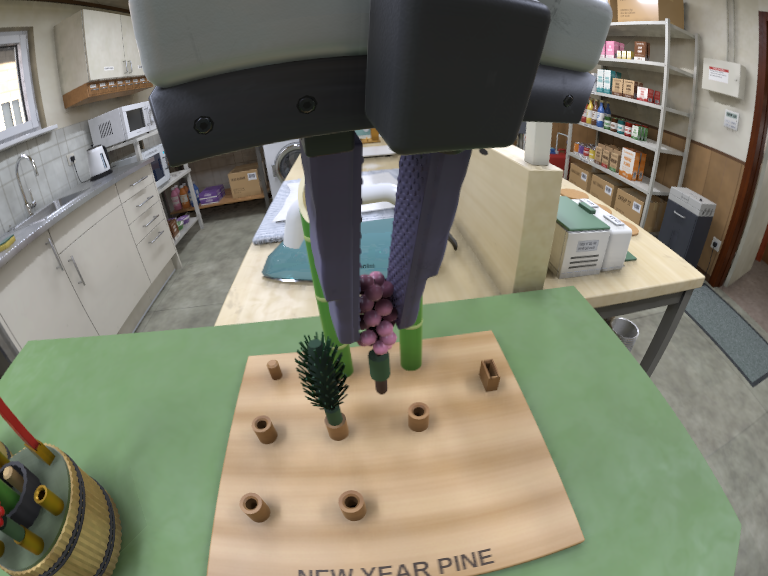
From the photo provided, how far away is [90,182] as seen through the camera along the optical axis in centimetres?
167.6

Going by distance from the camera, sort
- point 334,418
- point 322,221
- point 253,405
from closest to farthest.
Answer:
point 322,221
point 334,418
point 253,405

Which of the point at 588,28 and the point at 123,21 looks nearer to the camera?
the point at 588,28

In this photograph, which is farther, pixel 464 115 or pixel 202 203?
pixel 202 203

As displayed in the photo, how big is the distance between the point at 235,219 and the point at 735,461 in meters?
4.090

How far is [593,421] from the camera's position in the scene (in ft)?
0.903

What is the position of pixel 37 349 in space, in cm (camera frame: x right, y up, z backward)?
(-60.2, -10.7, -38.9)

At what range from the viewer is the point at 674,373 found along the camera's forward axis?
128.2cm

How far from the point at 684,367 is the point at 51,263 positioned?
10.189 feet

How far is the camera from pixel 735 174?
1446 millimetres

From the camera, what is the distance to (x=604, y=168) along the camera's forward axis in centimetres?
250.9

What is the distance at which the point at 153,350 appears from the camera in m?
0.393

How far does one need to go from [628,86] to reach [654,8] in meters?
0.708

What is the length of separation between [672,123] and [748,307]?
5.103ft

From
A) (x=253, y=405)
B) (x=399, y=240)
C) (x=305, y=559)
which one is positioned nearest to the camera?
(x=399, y=240)

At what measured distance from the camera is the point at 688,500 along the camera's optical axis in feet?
0.596

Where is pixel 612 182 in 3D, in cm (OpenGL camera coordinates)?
(200.5, 92.6, -253.0)

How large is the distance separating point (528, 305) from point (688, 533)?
333 mm

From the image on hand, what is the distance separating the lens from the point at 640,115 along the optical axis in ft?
7.462

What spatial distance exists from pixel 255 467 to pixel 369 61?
0.974ft

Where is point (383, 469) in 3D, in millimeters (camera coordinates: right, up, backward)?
(0, -145, -255)

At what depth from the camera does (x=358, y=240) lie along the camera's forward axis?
13.0cm

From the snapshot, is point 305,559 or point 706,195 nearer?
point 305,559
